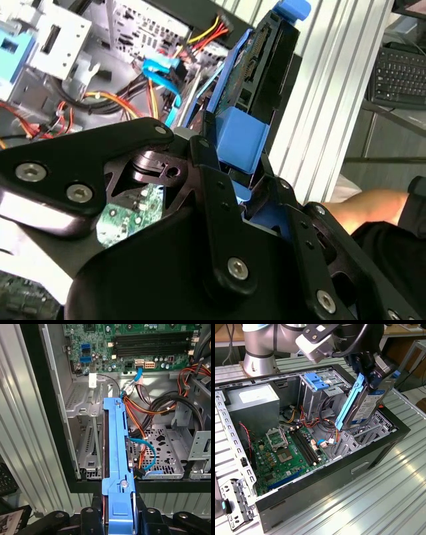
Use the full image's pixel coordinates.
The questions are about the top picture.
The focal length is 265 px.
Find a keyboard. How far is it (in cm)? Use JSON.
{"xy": [399, 73], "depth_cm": 71.9}
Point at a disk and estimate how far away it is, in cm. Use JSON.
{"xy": [241, 137], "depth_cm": 14.3}
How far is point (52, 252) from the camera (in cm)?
6.2
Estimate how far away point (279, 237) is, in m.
0.093
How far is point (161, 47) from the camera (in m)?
0.339
